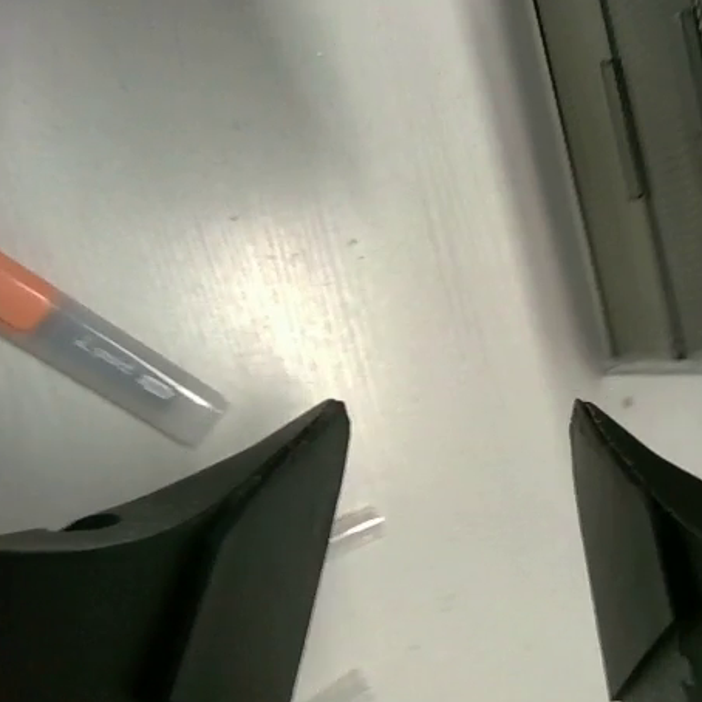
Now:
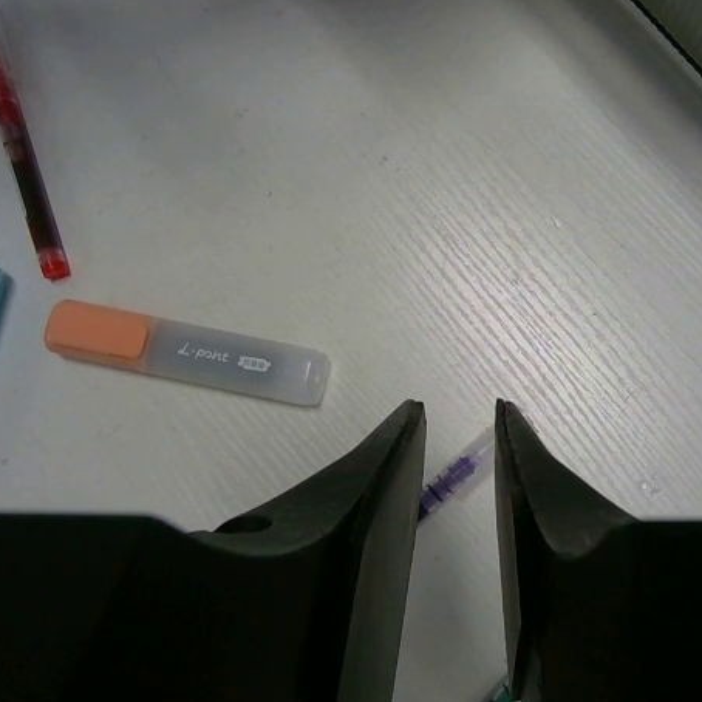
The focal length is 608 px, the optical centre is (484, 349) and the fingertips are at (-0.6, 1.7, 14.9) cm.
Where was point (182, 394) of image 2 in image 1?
[47, 379]
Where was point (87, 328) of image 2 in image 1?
out of view
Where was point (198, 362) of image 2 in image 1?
[92, 361]
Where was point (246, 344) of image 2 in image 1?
[155, 364]
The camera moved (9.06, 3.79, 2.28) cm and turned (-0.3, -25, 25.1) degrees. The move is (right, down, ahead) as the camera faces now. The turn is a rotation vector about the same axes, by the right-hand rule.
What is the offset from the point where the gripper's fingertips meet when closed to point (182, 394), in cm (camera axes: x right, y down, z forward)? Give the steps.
Match in image 1: (47, 379)
Lens distortion: small
Corrected for the turn = (47, 379) rotated by (0.3, 25, -25.1) degrees = (404, 472)
Shift in x = 404 - 182 = 222 px
Pixels from centre = 404 - 484 = -80 px
Depth = (focal length · move right - pixels from centre · move ahead) / shift = (608 · 9.06 - (-80) · 2.28) / 222 = (5508.48 - (-182.4)) / 222 = 5690.88 / 222 = 25.6 cm
Right of the camera = (x - centre x) · depth / focal length = (182 - 484) · 25.6 / 608 = -12.7 cm
Down from the camera = (y - centre y) · depth / focal length = (394 - 349) · 25.6 / 608 = 1.9 cm
From the fingertips = (right, down, depth) - fingertips = (-12.7, 1.9, 25.6) - (-0.6, 1.7, 14.9) = (-12.1, 0.2, 10.7) cm
Is that point where the fingertips would close? no
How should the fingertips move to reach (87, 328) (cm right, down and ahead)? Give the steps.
Match in image 1: out of view, so can't triangulate
Estimated depth ≈ 24.6 cm
Right of the camera ≈ -16.3 cm
Down from the camera ≈ -0.9 cm
From the fingertips = (right, down, depth) - fingertips = (-16.3, -0.9, 24.6) - (-0.6, 1.7, 14.9) = (-15.7, -2.6, 9.7) cm
Is that point where the fingertips would close? no
